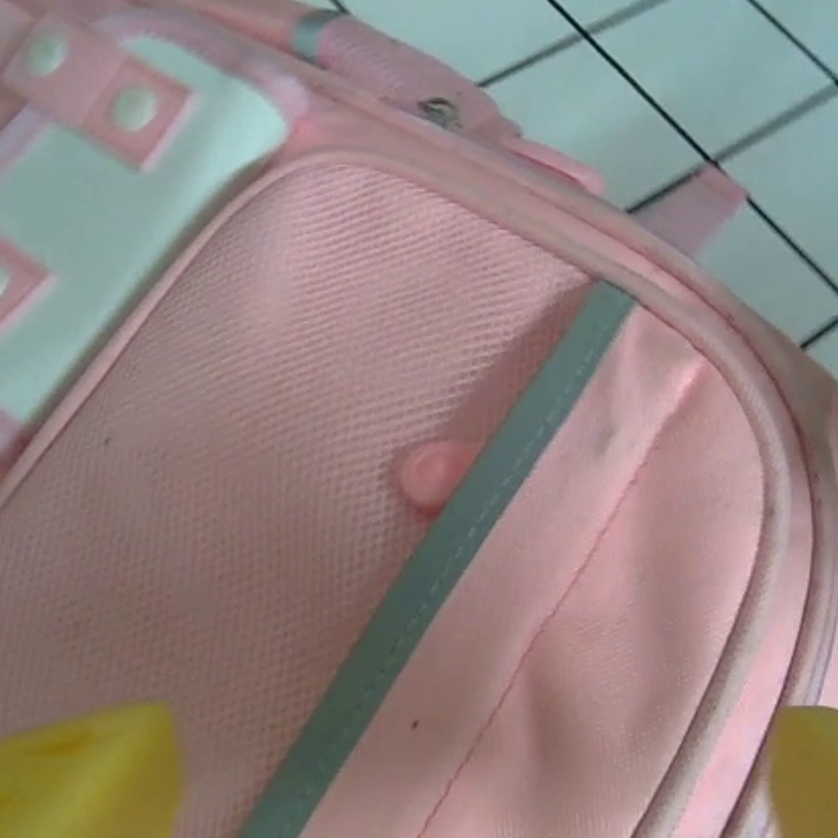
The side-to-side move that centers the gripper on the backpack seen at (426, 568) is 0.9 cm to the left.
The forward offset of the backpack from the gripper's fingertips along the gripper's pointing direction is 5.7 cm.
